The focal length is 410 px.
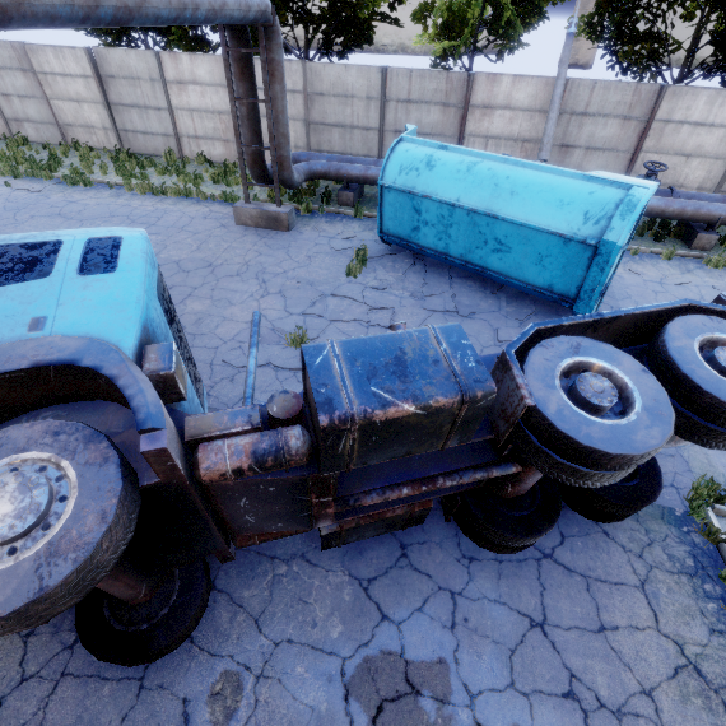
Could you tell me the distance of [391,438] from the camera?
321 cm

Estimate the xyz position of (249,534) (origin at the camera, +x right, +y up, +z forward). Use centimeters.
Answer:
(-125, -188, 445)

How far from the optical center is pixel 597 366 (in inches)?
146

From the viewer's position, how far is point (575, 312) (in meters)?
8.64

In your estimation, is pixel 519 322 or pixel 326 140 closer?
pixel 519 322

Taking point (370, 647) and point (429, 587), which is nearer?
point (370, 647)

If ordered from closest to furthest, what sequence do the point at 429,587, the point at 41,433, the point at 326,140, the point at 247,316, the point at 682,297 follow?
the point at 41,433, the point at 429,587, the point at 247,316, the point at 682,297, the point at 326,140

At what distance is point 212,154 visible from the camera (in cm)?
1728

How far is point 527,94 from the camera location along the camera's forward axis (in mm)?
13426

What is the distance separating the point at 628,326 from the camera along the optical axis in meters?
4.41

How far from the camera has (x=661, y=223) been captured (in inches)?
524

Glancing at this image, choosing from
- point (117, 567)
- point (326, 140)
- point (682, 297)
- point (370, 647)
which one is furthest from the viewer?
point (326, 140)

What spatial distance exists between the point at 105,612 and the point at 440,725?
3507mm

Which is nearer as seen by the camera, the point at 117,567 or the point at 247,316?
the point at 117,567

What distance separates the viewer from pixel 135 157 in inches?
681

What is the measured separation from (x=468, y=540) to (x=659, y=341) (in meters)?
3.19

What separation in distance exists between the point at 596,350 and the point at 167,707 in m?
5.30

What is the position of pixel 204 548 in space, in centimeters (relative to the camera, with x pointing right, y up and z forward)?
(-169, -198, 434)

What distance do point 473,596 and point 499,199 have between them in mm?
7381

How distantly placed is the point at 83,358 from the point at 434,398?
8.67 ft

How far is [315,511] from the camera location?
147 inches

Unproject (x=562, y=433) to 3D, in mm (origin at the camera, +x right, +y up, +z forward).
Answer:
(1565, -555, 3187)

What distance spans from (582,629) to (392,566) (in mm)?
2184
